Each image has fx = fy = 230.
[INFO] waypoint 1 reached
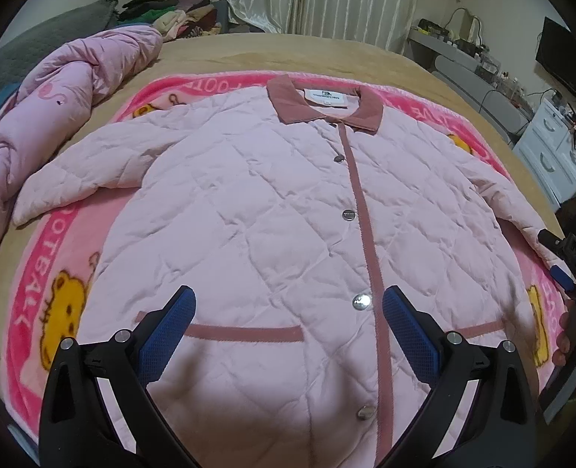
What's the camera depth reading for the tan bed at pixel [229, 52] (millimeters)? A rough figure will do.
Somewhere near 702 mm.
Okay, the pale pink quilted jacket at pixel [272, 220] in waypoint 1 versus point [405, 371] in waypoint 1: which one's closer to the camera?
Point [405, 371] in waypoint 1 is nearer.
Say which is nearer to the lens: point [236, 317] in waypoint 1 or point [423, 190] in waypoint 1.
Point [236, 317] in waypoint 1, I think.
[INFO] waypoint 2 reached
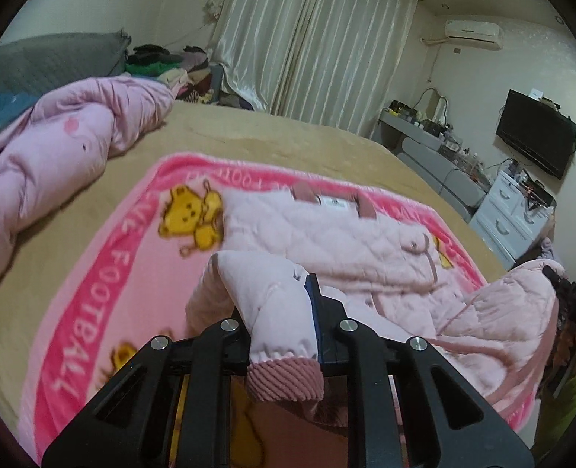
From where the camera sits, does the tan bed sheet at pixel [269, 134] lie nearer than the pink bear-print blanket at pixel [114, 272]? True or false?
false
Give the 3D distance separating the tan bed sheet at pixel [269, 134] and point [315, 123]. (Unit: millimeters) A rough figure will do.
About 1731 mm, straight-line.
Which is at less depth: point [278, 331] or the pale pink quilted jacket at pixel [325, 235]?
Point [278, 331].
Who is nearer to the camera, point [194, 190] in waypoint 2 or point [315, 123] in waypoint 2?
Looks like point [194, 190] in waypoint 2.
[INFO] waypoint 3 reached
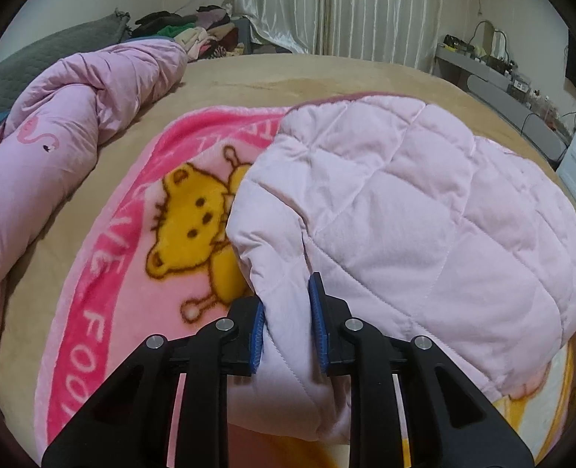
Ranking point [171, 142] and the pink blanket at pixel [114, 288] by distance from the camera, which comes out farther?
Point [171, 142], I'd say.
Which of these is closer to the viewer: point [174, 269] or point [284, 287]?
Point [284, 287], by the look of it.
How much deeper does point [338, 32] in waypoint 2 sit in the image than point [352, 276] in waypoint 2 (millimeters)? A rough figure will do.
Around 1388 mm deeper.
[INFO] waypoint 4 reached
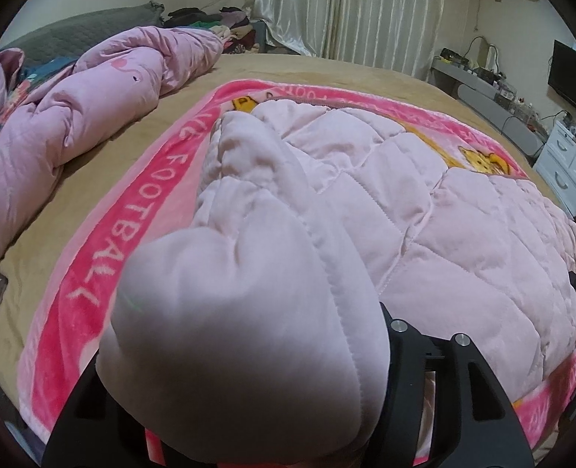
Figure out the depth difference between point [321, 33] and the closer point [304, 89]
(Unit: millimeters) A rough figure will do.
I'd say 1140 mm.
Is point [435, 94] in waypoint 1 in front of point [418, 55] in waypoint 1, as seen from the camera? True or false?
true
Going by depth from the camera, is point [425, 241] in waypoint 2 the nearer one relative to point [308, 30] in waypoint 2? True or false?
true
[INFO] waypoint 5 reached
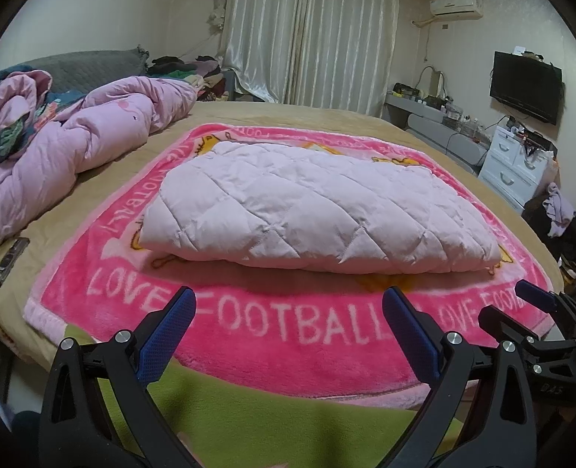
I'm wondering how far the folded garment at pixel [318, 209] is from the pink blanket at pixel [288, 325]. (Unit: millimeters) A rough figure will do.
Looks like 132 mm.
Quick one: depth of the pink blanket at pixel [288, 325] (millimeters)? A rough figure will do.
About 234 mm.
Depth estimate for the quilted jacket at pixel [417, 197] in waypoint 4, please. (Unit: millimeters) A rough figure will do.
147 mm from the camera.
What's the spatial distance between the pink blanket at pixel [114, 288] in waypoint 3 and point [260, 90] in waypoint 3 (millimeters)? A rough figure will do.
Approximately 589 mm.
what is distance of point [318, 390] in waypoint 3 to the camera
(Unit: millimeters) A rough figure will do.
Approximately 83 mm.
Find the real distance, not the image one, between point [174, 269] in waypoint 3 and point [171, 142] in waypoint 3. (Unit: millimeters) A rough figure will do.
254 mm or so.
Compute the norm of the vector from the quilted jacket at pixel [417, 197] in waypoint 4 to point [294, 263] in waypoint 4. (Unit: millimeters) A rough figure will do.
Looks like 122 mm.
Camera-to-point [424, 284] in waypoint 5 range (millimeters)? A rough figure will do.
287 mm.
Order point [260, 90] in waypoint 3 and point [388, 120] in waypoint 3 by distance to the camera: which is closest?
That's point [388, 120] in waypoint 3.
